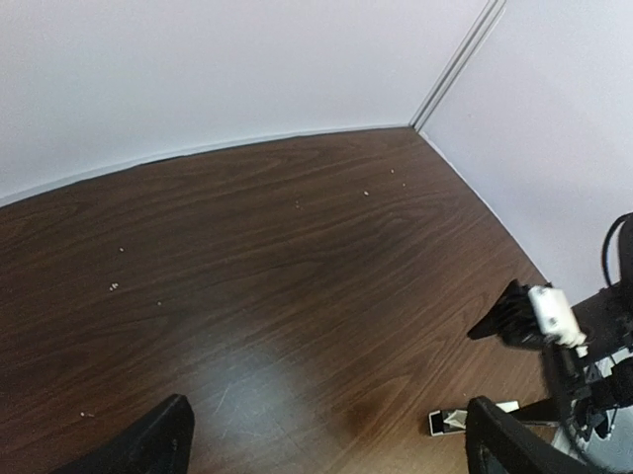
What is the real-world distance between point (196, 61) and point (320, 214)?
283 mm

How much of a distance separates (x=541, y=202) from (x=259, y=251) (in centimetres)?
65.0

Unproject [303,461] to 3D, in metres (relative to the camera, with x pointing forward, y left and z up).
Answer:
(0.284, 0.022, -0.213)

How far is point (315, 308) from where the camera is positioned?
39.5 centimetres

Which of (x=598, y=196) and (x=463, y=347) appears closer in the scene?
(x=463, y=347)

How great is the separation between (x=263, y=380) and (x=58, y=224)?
1.022 feet

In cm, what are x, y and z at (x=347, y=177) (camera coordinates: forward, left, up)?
(56.9, -3.9, 12.1)

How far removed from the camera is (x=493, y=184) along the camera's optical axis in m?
0.75

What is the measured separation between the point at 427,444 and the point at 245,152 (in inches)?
19.42

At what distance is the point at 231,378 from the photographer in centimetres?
31.0

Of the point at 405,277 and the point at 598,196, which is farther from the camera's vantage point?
the point at 598,196

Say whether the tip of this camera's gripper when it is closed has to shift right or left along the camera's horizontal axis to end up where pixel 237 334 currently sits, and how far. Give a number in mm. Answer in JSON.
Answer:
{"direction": "left", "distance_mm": 94}

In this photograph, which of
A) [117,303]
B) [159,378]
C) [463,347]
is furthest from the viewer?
[463,347]

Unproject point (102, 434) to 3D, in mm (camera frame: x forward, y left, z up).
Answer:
(225, 204, -173)

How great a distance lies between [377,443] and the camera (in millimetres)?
320

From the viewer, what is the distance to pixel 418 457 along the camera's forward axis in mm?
324

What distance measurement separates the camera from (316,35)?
44.6cm

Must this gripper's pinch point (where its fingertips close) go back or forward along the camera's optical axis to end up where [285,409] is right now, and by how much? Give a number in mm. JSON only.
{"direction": "forward", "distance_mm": 218}

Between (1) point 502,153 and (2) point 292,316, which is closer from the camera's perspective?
(2) point 292,316

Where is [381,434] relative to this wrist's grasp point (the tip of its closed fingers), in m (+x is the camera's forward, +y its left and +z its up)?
(0.234, -0.062, -0.156)

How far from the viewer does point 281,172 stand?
513 millimetres

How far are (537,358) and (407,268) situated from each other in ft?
1.00

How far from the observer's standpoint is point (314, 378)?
0.34 metres

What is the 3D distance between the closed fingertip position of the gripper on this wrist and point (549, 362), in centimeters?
21.7

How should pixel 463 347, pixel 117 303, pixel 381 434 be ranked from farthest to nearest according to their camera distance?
1. pixel 463 347
2. pixel 381 434
3. pixel 117 303

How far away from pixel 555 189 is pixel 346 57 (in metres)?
0.54

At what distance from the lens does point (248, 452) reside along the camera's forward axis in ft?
0.89
